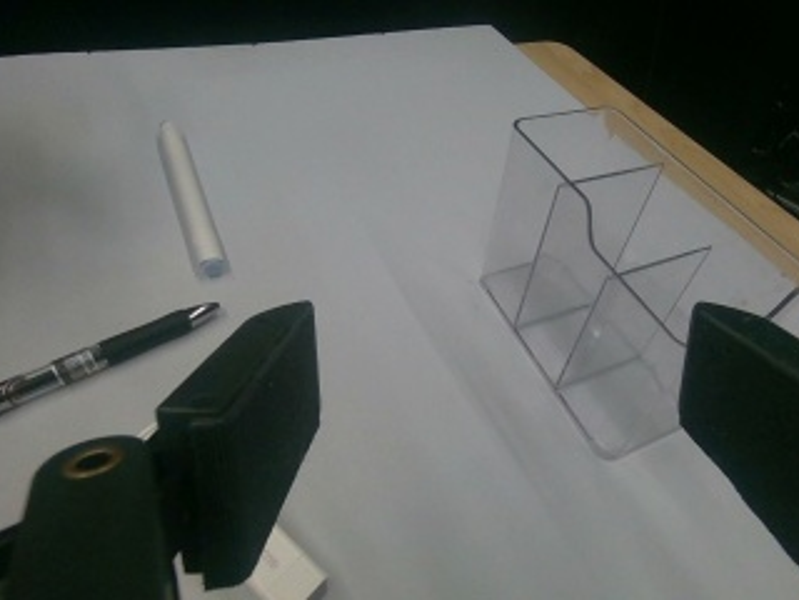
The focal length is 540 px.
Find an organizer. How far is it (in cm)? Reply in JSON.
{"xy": [622, 243], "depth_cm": 26.8}
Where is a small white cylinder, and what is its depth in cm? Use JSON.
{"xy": [186, 188], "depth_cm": 32.6}
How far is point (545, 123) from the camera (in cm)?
25.2
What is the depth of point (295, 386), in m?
0.079
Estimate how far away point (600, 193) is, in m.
0.241
